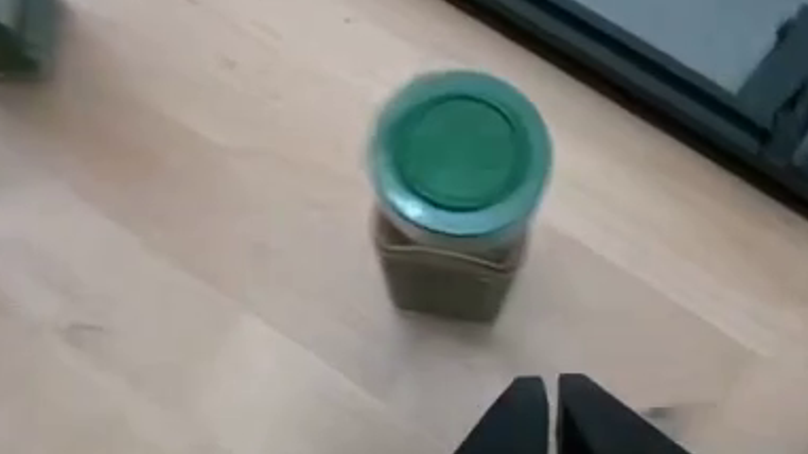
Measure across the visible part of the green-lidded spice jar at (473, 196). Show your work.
True span ≈ 4.0 cm
Edges: (371, 178), (536, 208)
Span in the image = √((536 - 371)² + (208 - 178)²) = 168 px
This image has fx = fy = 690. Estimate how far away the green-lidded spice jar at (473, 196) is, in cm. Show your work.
Distance = focal length · true span / span in the image = 690 · 4.0 / 168 = 16.4 cm
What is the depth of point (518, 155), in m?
0.17
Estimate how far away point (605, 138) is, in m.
0.29
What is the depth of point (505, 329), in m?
0.26
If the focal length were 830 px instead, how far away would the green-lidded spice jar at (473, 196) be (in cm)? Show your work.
Distance = focal length · true span / span in the image = 830 · 4.0 / 168 = 19.8 cm
